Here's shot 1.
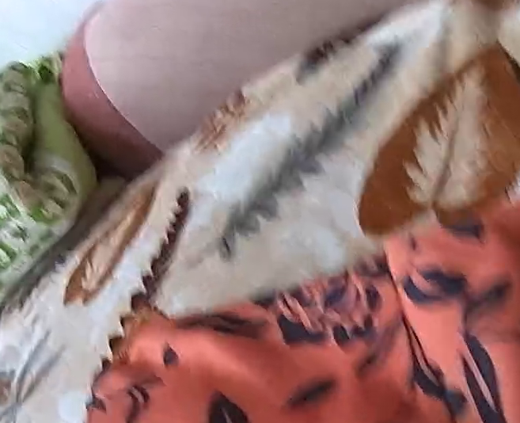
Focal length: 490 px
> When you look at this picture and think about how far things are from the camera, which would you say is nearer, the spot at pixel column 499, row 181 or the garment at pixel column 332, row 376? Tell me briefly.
The nearer one is the garment at pixel column 332, row 376.
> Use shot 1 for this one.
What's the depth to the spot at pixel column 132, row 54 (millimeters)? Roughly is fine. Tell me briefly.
Approximately 569 mm.
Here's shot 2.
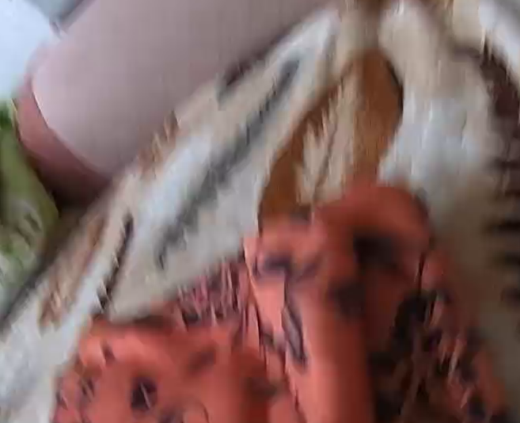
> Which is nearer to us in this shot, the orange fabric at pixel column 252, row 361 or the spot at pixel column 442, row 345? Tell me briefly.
The spot at pixel column 442, row 345, by the look of it.
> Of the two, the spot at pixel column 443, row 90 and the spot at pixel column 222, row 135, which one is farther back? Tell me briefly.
Farther: the spot at pixel column 222, row 135
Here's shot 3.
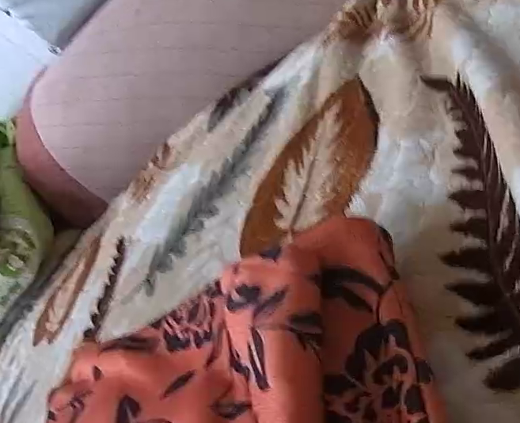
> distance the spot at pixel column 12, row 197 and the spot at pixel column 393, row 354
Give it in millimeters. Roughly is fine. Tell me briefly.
Approximately 666 mm.
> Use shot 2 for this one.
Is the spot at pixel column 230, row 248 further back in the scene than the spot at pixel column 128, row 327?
yes
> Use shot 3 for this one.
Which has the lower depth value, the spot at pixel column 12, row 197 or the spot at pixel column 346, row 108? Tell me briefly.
The spot at pixel column 346, row 108, it seems.
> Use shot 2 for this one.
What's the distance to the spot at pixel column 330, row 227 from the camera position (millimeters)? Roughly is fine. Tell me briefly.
The camera is 203 mm from the spot at pixel column 330, row 227.
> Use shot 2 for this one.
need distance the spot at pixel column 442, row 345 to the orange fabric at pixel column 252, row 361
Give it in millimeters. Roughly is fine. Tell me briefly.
approx 78 mm
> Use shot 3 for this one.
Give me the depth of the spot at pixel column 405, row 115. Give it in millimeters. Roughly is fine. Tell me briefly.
It's 306 mm away.
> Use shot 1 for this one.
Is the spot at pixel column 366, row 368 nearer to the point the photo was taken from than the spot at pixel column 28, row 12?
yes
